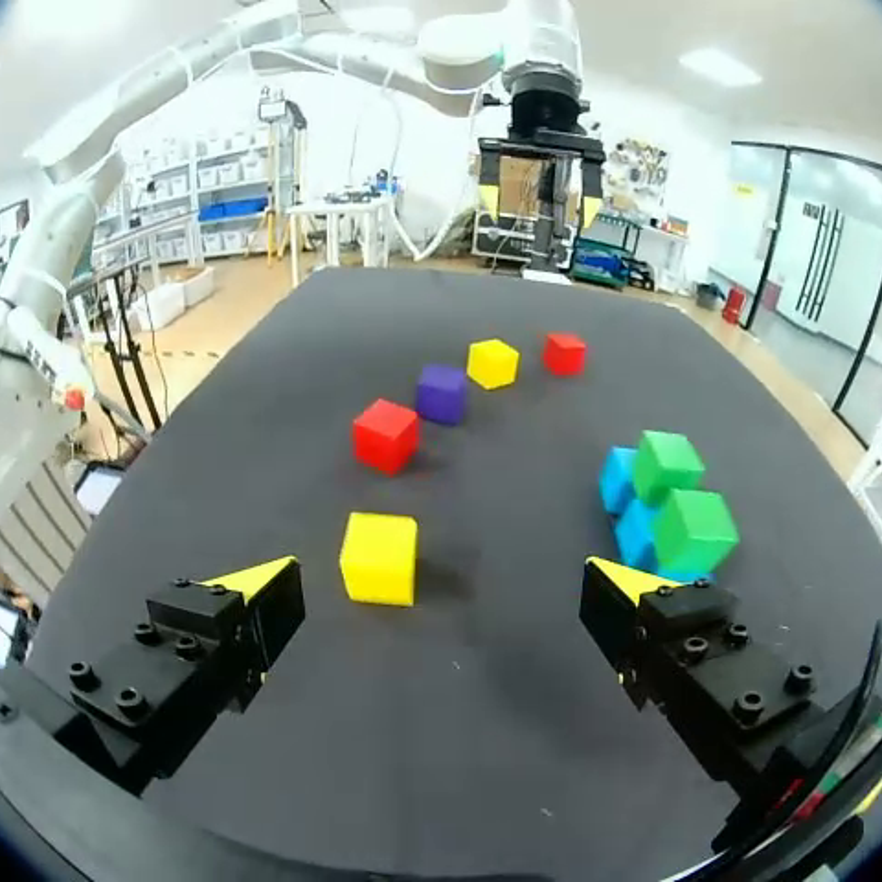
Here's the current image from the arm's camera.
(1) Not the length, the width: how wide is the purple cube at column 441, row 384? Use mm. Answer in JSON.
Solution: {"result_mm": 34}
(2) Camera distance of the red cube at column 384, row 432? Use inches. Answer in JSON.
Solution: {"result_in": 8.9}
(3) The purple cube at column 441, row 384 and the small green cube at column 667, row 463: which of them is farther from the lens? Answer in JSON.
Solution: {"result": "purple cube"}
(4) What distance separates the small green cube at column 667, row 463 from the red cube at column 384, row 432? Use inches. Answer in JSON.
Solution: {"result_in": 6.2}
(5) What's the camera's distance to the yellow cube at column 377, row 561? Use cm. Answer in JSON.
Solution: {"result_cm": 15.4}
